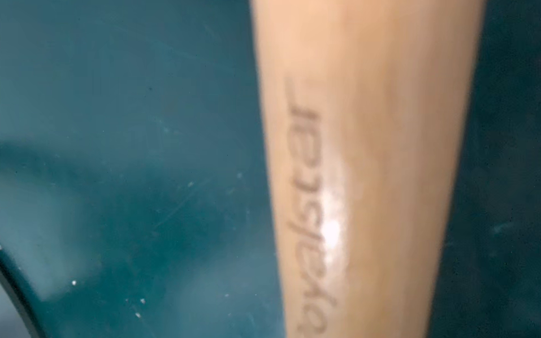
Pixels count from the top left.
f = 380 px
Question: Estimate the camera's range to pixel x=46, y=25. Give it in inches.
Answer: Roughly 5.6 in from the viewpoint.

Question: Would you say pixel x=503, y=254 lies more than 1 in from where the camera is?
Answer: Yes

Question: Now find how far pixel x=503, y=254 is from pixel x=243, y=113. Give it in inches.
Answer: Roughly 2.6 in in a straight line.

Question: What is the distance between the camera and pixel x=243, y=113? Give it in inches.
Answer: The depth is 3.9 in.

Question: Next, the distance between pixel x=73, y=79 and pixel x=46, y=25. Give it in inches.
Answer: About 0.7 in.

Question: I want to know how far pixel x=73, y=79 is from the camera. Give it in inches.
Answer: About 5.5 in.

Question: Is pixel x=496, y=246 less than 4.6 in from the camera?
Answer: Yes

